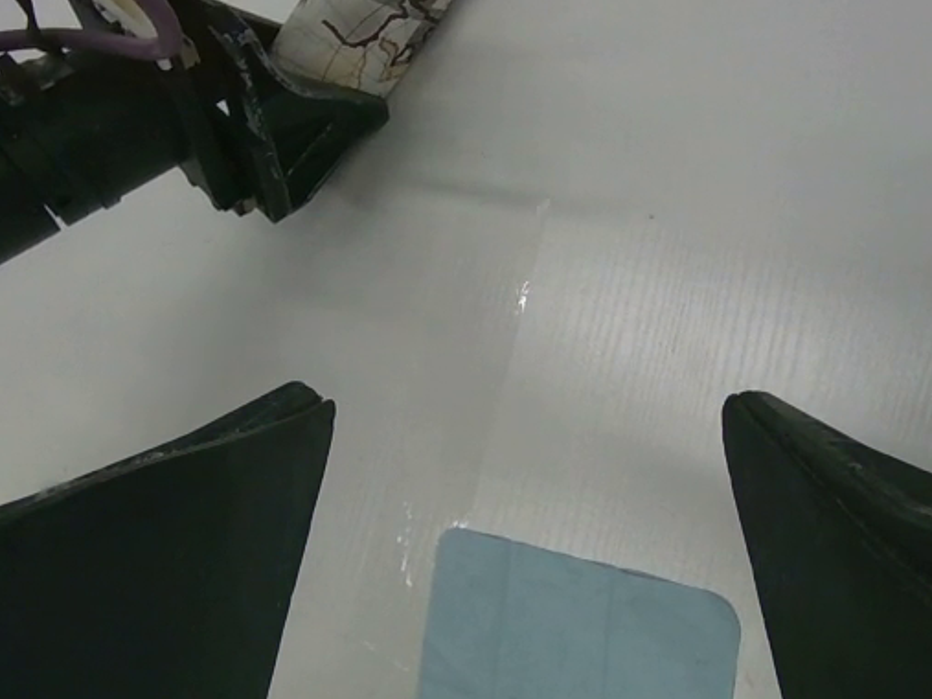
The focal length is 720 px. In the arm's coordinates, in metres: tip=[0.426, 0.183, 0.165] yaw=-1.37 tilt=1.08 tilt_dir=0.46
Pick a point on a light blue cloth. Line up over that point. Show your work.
Light blue cloth: pixel (554, 655)
Where the gripper would land: (695, 413)
Gap right in the picture ~ -0.061 m
Gap up in the picture ~ -0.101 m
Picture right, in the arm's axes = (cos(yaw), sin(yaw)) = (cos(-1.37), sin(-1.37)) = (0.199, -0.980)
Picture up, in the arm's axes = (-sin(yaw), cos(yaw)) = (0.980, 0.199)
Move = gap right * picture right + gap up * picture up = -0.061 * (0.199, -0.980) + (-0.101) * (0.980, 0.199) = (-0.111, 0.040) m
Target = tip + move = (0.426, 0.183) + (-0.111, 0.040) = (0.315, 0.223) m
Distance to move = sqrt((-0.111)**2 + 0.040**2) = 0.118 m
Already lined up (within 0.02 m)? 0.118 >= 0.02, so no
